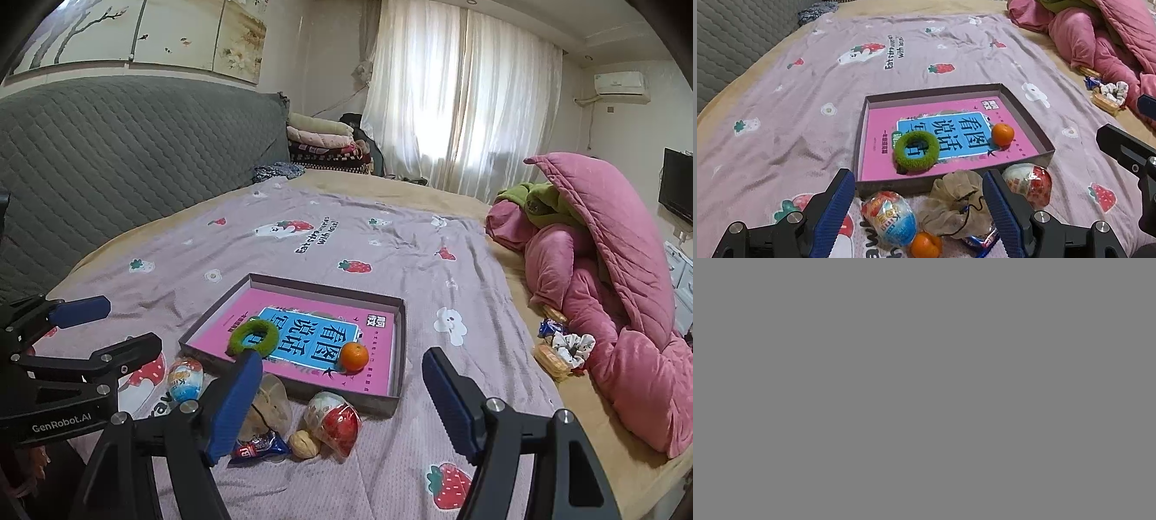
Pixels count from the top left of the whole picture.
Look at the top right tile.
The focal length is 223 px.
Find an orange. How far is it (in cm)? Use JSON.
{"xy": [1003, 135], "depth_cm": 34.5}
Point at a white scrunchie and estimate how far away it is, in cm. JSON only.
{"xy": [1107, 93], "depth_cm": 46.2}
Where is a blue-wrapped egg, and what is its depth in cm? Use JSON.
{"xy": [890, 218], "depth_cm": 22.6}
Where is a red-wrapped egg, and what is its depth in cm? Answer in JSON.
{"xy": [1029, 185], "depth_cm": 24.8}
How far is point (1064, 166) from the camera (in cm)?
31.8
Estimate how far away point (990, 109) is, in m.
0.446
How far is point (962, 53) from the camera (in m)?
0.681
